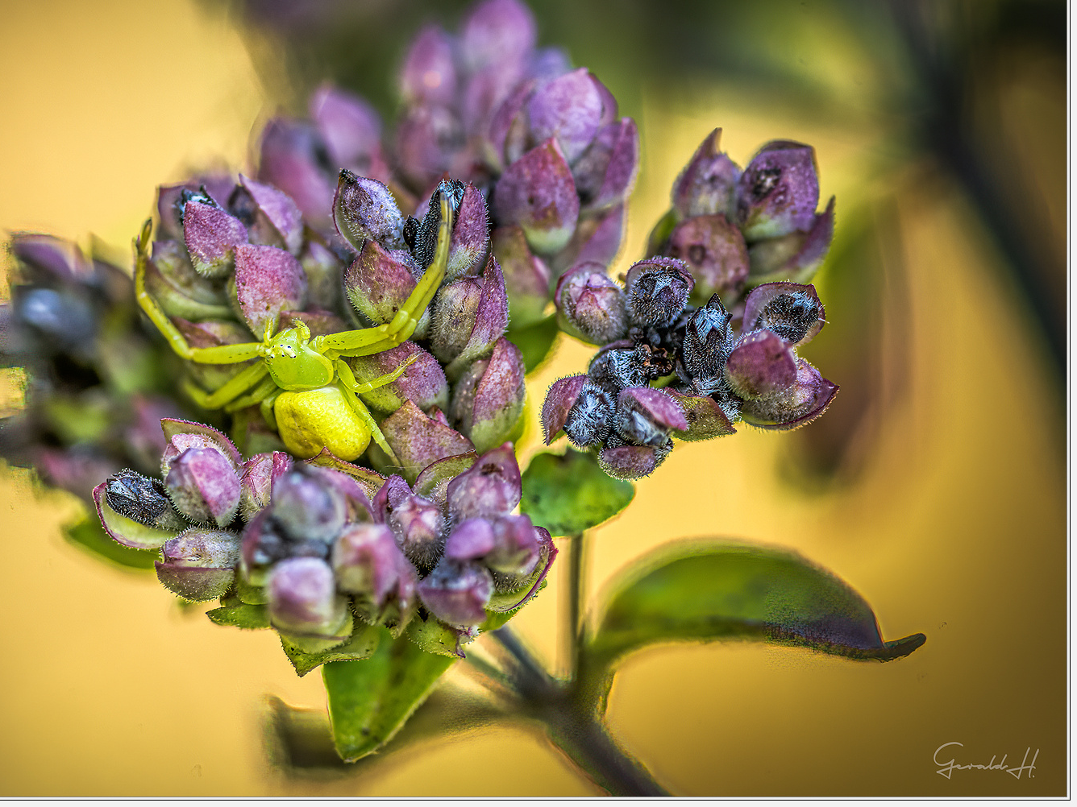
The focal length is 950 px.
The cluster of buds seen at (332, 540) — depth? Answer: About 1.4 inches from the camera.
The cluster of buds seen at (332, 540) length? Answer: Approximately 0.7 inches.
